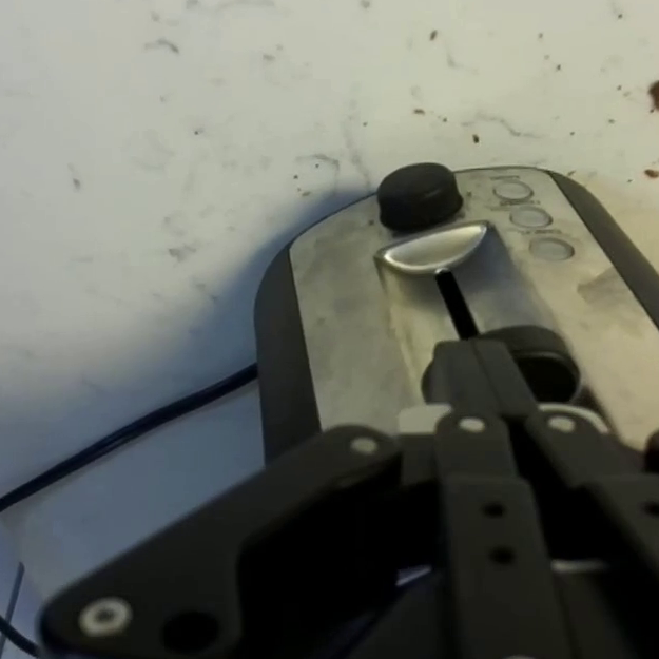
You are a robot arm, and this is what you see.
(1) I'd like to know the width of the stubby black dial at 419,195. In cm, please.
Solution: 2.7 centimeters
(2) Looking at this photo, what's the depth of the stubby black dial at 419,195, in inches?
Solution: 10.2 inches
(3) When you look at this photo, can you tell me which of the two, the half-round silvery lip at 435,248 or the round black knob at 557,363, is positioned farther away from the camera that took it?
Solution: the half-round silvery lip
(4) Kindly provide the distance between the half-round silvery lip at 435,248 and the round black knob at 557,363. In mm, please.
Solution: 82 millimeters
